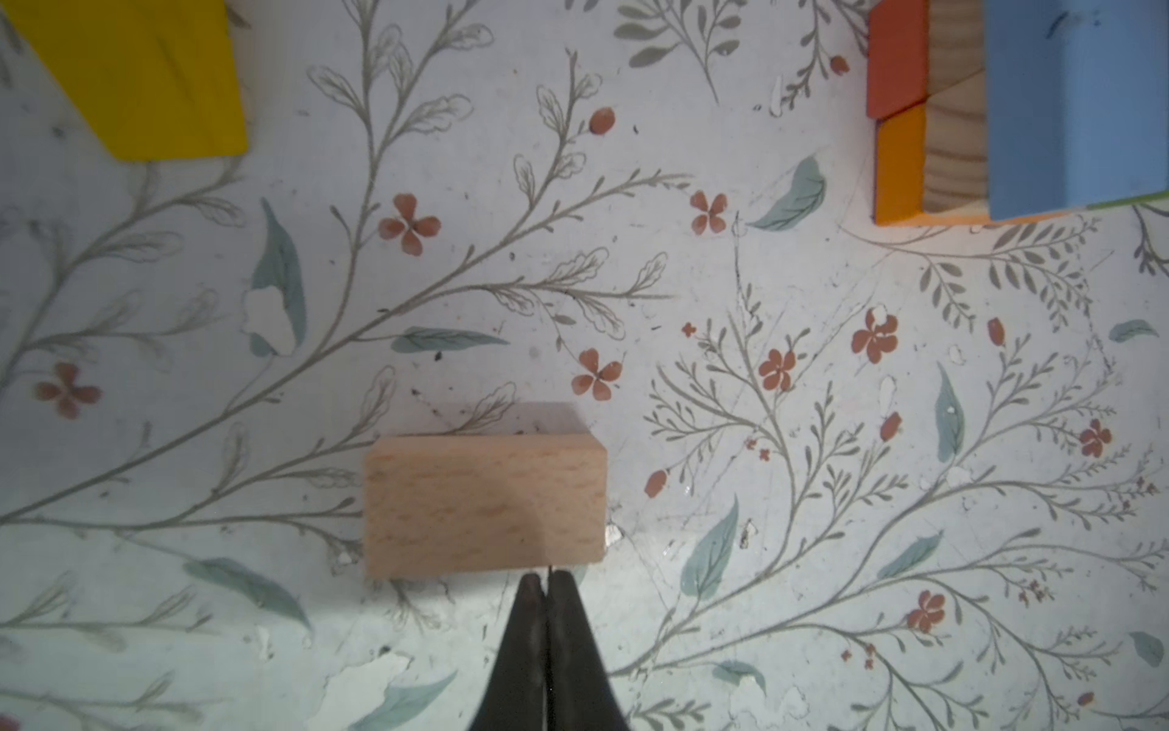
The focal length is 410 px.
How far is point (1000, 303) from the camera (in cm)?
13.8
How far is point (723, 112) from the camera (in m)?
0.117
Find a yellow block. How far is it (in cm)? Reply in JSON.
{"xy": [140, 62], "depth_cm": 8.1}
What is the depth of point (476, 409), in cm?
11.3
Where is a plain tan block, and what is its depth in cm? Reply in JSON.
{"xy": [472, 504], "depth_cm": 10.0}
